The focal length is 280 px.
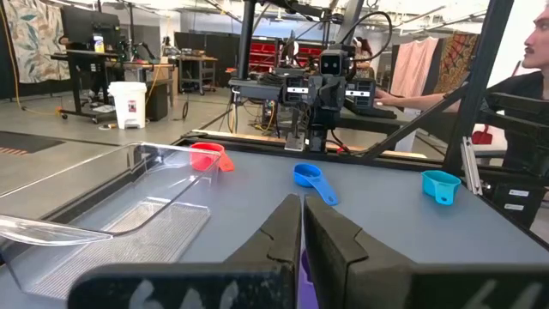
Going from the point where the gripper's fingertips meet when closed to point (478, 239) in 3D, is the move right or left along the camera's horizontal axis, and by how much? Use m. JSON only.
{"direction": "right", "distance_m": 0.318}

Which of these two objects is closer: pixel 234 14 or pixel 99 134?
pixel 99 134

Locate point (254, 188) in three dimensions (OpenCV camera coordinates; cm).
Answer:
(-4.5, 6.2, 55.7)

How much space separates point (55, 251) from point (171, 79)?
5070 millimetres

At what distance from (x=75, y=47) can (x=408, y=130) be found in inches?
182.55

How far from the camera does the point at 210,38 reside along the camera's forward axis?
526.6 centimetres

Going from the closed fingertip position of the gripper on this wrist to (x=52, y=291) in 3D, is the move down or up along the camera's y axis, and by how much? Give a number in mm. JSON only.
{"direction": "down", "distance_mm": 120}

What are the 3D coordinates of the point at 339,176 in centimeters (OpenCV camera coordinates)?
(14.7, 4.4, 65.8)

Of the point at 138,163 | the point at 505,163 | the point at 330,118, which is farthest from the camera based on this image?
the point at 505,163

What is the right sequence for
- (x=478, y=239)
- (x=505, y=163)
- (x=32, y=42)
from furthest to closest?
(x=32, y=42), (x=505, y=163), (x=478, y=239)

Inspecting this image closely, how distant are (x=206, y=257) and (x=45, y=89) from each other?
20.954 ft

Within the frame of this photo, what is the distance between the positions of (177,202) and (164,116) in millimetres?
4637

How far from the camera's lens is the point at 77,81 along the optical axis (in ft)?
13.354

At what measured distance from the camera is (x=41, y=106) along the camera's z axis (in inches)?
179.46

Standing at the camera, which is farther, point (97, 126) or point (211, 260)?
point (97, 126)

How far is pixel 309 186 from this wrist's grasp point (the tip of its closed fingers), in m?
0.471

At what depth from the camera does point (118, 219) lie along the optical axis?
41.1 centimetres

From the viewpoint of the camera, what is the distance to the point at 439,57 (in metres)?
4.520

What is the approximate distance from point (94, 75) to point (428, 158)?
4.922 m

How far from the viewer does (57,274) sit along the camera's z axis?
12.03 inches

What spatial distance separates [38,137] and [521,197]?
4.314 meters

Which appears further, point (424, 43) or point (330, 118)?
point (424, 43)

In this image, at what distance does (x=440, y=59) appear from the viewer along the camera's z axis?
4.492 metres

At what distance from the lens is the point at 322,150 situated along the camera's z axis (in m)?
0.760

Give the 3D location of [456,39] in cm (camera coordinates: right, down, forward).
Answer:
(273.0, -179.7, 417.2)

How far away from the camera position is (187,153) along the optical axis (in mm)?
461

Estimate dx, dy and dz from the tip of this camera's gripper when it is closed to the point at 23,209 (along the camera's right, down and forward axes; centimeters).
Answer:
(-29.4, 3.9, 19.9)
